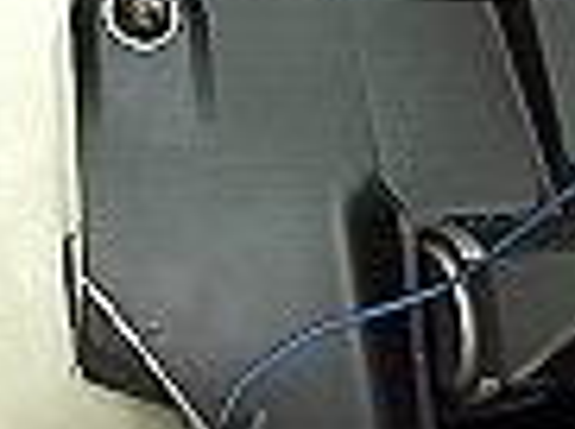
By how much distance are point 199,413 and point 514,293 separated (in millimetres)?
224

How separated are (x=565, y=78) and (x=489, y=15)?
10.3 cm

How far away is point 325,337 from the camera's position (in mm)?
416

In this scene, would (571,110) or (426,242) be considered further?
(571,110)

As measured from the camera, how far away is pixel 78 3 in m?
0.44

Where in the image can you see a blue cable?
(439, 293)

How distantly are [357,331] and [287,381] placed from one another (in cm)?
6.1

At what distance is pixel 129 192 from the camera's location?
422 mm

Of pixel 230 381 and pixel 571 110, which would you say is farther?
pixel 571 110

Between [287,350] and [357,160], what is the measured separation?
0.512 feet

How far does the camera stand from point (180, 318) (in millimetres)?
411

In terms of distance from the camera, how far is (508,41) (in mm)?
557

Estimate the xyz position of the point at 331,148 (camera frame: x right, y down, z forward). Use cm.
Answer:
(3.6, -5.3, 45.1)

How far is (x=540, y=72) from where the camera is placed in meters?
0.53

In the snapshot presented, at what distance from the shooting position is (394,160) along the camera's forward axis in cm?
49.2

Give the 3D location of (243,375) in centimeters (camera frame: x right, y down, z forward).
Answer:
(-2.9, 11.1, 40.3)

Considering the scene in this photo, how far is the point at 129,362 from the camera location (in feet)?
1.34
